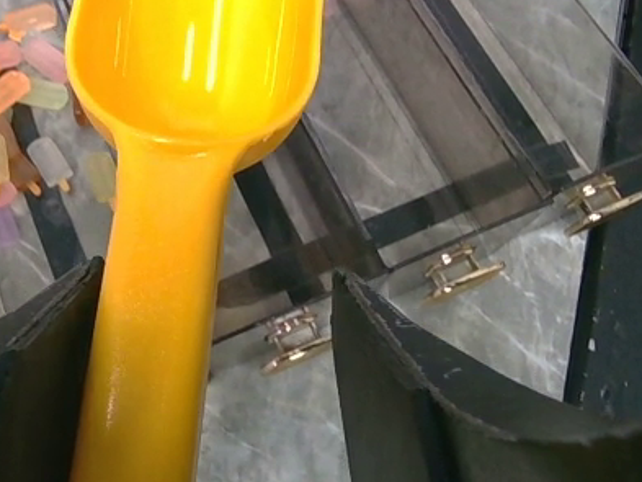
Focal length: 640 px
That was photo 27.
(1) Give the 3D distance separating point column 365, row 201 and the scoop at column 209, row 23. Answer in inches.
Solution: 7.1 in
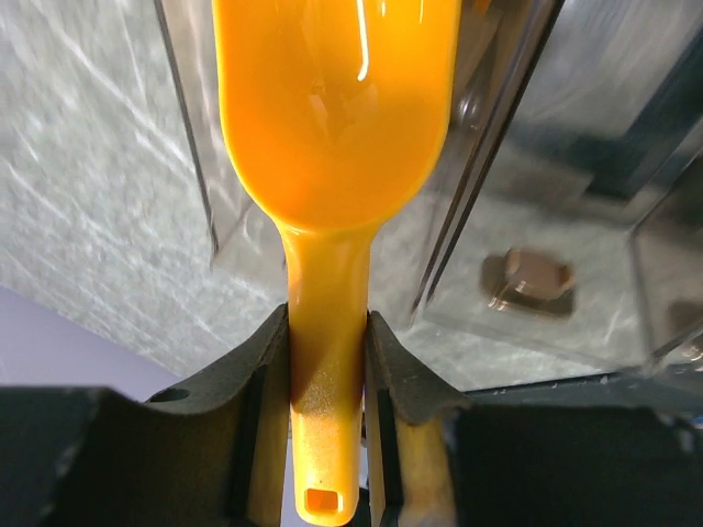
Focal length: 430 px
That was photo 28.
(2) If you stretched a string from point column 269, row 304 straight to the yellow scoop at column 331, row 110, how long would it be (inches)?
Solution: 8.9 in
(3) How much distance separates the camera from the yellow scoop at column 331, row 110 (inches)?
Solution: 4.4 in
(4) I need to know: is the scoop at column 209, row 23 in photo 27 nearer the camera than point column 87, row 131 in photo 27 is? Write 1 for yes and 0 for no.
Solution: 1
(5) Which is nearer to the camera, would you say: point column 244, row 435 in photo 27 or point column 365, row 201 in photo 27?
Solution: point column 244, row 435 in photo 27
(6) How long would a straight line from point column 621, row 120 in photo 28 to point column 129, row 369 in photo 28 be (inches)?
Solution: 22.8 in
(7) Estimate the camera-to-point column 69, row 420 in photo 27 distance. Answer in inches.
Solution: 4.5 in
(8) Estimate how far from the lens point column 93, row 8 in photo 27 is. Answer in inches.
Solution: 6.0 in
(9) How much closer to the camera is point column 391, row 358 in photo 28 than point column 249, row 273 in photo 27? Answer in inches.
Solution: 8.6 in
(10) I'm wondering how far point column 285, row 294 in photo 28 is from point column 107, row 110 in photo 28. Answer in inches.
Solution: 6.1 in
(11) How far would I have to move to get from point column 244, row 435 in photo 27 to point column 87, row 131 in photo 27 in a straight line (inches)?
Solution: 6.9 in
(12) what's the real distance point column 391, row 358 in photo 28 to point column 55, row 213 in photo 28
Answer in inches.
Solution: 11.9 in
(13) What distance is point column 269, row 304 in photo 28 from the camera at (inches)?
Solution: 12.7 in
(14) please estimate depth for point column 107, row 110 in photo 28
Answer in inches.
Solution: 8.2 in
